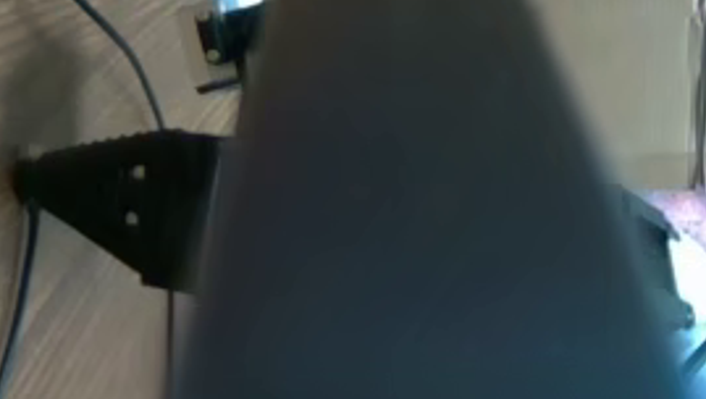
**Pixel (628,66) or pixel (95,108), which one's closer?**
pixel (95,108)

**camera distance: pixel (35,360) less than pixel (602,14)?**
Yes

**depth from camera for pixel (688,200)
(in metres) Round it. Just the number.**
1.07

